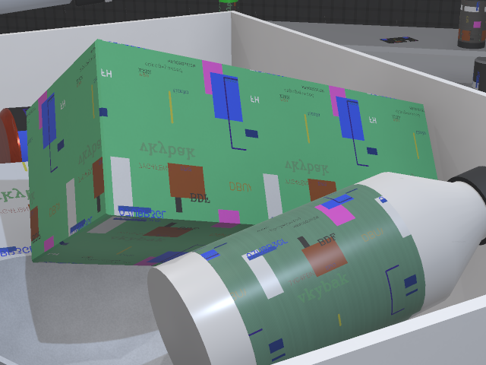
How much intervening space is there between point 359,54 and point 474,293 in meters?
0.146

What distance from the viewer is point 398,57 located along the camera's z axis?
2.312 metres

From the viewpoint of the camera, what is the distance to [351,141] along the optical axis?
37.9 cm

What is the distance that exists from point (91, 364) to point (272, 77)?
148 millimetres

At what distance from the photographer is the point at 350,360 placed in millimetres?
187

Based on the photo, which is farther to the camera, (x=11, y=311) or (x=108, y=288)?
(x=108, y=288)

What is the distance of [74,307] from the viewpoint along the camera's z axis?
0.368 metres

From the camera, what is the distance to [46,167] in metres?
0.344

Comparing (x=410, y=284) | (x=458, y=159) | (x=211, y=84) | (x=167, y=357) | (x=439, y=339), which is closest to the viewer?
(x=439, y=339)

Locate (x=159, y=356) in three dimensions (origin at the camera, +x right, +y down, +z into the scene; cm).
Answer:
(-3.7, 7.7, 36.5)

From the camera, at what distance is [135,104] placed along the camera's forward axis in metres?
0.315

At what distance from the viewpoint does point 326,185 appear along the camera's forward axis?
0.361 metres

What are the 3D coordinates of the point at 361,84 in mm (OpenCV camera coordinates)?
(67, -55, 465)

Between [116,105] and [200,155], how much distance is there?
0.039m

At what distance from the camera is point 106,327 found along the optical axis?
1.213ft

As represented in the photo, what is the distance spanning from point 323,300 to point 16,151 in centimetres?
22.1

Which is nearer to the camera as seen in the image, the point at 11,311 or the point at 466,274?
the point at 11,311
